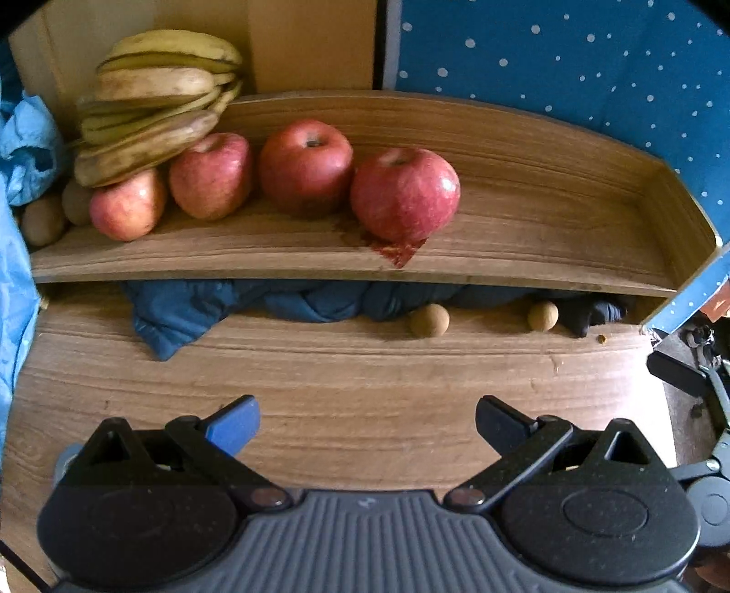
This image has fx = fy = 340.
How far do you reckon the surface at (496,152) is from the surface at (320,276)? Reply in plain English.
I get 17.5 cm.
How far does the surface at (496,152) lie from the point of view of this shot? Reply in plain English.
Around 23.9 cm.
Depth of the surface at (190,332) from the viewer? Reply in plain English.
Roughly 25.1 cm from the viewpoint.
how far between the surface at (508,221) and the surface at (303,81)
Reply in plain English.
Somewhere around 19.0 cm.
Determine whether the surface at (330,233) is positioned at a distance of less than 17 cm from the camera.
No.
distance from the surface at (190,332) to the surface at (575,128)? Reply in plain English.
It's about 36.4 cm.
